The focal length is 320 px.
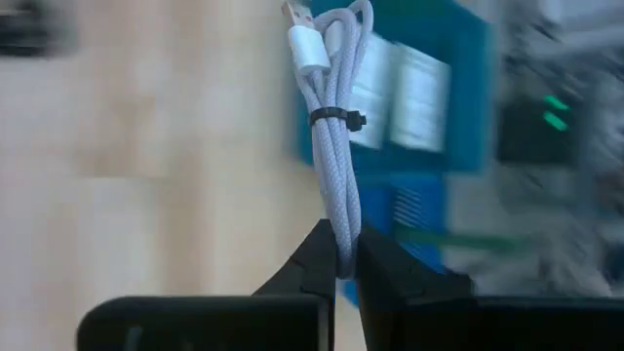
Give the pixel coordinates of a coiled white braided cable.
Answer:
(333, 117)

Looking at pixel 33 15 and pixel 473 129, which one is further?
pixel 473 129

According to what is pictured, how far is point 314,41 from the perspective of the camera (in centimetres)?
10.6

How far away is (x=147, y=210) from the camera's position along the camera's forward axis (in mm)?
226

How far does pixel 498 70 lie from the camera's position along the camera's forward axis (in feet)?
8.100

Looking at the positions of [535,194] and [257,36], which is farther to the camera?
[535,194]

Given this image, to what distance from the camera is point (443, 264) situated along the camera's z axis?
0.448m

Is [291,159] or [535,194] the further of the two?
[535,194]

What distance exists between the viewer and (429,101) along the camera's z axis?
0.395 meters

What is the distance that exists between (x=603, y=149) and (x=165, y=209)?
305.3cm

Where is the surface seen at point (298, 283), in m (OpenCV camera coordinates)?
(-0.003, 0.021, 0.063)

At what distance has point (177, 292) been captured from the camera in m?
0.244

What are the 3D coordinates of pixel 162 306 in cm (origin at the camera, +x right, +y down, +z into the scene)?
(-1.7, 1.4, 3.5)

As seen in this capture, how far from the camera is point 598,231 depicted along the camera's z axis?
8.076 ft

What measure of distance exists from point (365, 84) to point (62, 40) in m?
0.244

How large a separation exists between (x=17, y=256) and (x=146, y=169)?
86 mm

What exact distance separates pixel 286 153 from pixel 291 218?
0.063 metres

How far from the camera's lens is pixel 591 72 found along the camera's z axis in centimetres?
231.9
